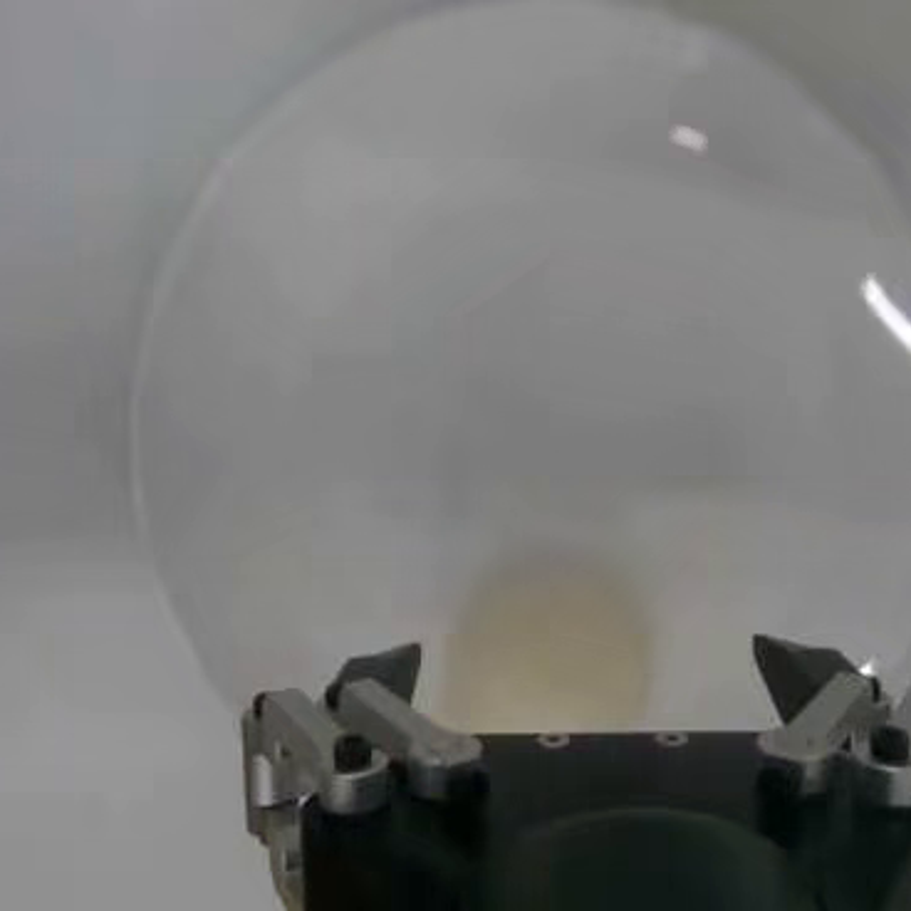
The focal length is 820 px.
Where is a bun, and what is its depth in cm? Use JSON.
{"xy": [548, 644], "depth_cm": 32.2}
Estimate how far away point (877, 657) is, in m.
0.351
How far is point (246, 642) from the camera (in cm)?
28.7
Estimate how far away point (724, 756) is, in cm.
15.9
